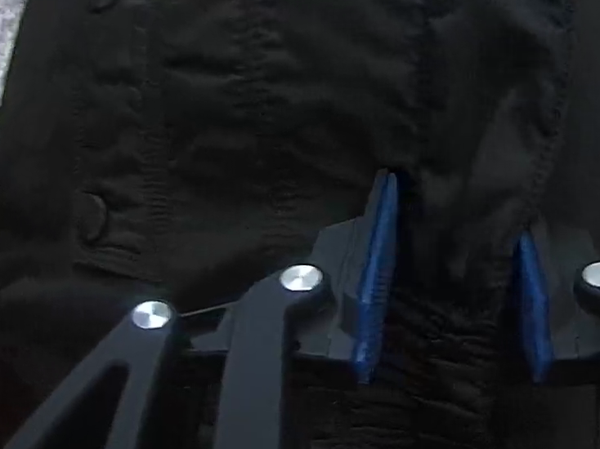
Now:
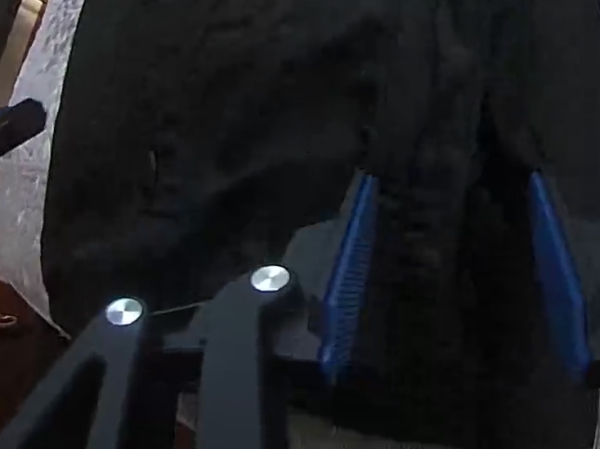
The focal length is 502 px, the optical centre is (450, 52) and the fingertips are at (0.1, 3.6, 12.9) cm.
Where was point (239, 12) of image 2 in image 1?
[214, 19]
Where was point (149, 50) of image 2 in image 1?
[107, 47]
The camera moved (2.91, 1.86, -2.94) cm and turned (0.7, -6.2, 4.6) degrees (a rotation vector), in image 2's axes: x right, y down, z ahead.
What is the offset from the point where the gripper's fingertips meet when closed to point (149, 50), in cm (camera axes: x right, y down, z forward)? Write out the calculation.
In image 1: (107, 47)
Lens distortion: too large to triangulate
Depth by eye ~ 20.5 cm
Right of the camera ~ -14.1 cm
Down from the camera ~ -0.1 cm
From the fingertips = (right, down, depth) - fingertips = (-14.1, -0.1, 20.5) - (0.1, 3.6, 12.9) = (-14.2, -3.7, 7.6) cm
Would the fingertips close on that exact spot? no
